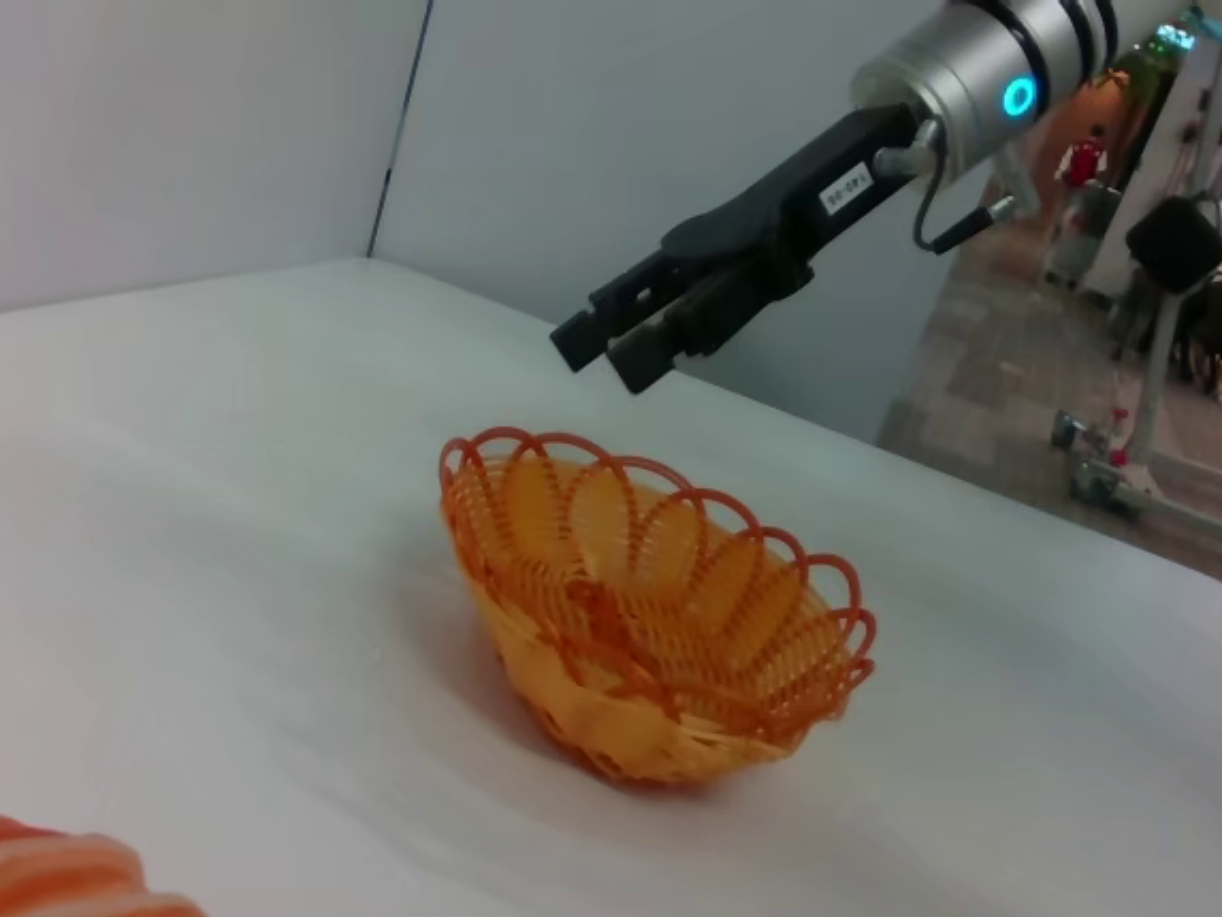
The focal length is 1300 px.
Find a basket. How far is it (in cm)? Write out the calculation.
Position in the image: (617, 672)
Endpoints: (442, 508), (817, 720)
Span in pixels = √((817 - 442)² + (720 - 508)²) = 431 px
True span ≈ 13.0 cm
Distance from the camera = focal length · true span / span in pixels = 1300 · 13.0 / 431 = 39.2 cm
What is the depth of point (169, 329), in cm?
61.5
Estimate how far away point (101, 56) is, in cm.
56.0
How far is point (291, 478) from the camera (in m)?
0.498
